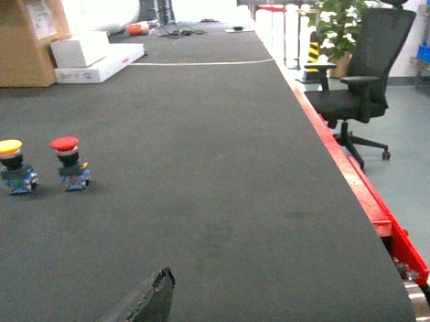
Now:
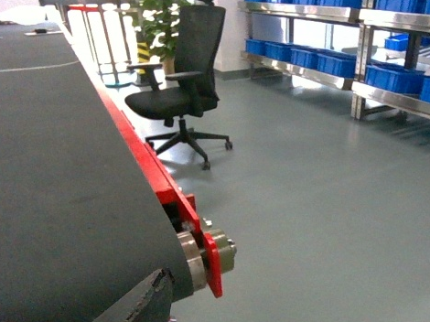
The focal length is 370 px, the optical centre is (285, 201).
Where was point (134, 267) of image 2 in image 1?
[358, 316]
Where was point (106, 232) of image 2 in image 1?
[325, 262]
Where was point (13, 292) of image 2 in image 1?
[241, 313]
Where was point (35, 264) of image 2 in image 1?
[258, 284]
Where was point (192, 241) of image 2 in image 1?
[421, 295]
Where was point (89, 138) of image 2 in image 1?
[291, 142]
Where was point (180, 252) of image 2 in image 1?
[409, 307]
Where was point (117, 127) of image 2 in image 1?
[318, 134]
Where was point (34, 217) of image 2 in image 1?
[252, 225]
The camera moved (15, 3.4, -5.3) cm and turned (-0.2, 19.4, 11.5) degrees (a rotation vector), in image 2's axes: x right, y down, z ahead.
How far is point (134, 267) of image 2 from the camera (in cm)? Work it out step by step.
In image 1: (358, 316)
Lens distortion: small
Corrected for the turn = (358, 316) rotated by (0.2, -19.4, -11.5) degrees = (253, 308)
Shift in x = 253 − 134 = 119 px
Pixels from centre = 253 − 285 = -32 px
Depth = (focal length × move right − pixels from centre × move ahead) / shift = (370 × 15 − (-32) × (-5.3)) / 119 = (5550 − 169.6) / 119 = 5380.4 / 119 = 45.2 cm
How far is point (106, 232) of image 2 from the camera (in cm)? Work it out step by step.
In image 1: (325, 262)
Lens distortion: small
Corrected for the turn = (325, 262) rotated by (0.2, -19.4, -11.5) degrees = (211, 265)
Shift in x = 211 − 106 = 105 px
Pixels from centre = 211 − 285 = -74 px
Depth = (focal length × move right − pixels from centre × move ahead) / shift = (370 × 15 − (-74) × (-5.3)) / 105 = (5550 − 392.2) / 105 = 5157.8 / 105 = 49.1 cm
